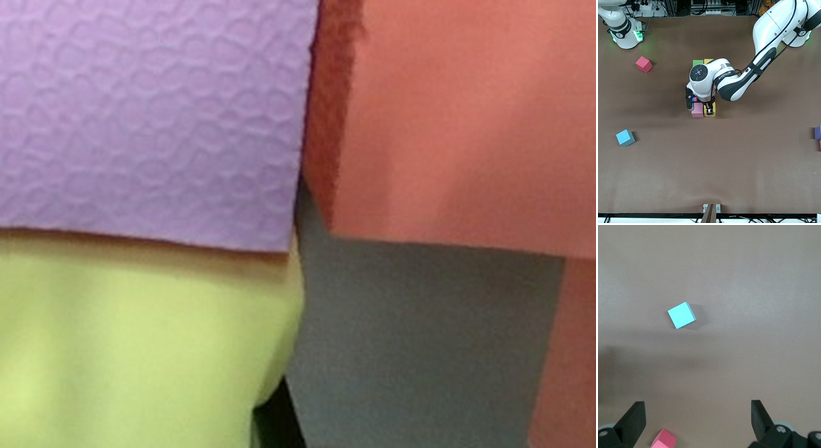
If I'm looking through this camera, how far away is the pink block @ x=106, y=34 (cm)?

11.7

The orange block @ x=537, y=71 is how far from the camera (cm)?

13.1

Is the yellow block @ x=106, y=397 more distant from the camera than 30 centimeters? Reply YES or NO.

NO.

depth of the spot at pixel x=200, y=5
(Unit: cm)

11.7

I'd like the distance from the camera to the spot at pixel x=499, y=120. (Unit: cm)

13.2

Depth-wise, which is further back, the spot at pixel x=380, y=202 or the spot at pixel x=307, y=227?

spot at pixel x=307, y=227

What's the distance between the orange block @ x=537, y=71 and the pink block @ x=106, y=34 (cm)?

6.5

